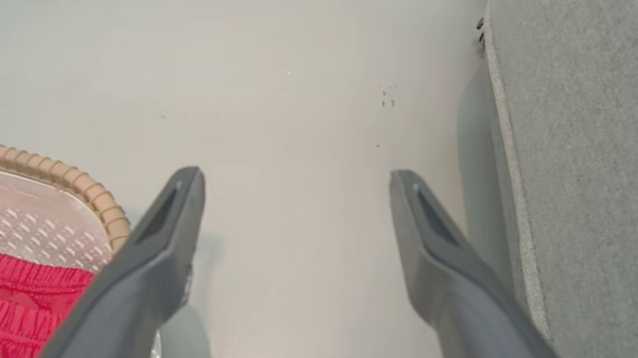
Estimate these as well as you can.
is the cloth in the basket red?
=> yes, the cloth in the basket is red.
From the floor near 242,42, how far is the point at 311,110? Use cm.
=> Roughly 11.6cm.
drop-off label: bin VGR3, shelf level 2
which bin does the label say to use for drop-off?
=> bin VGR3
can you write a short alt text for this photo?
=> a gripper reaches down over a pale floor, with a basket holding red fabric on one side and a grey fabric-covered object on the other.
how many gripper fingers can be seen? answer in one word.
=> two
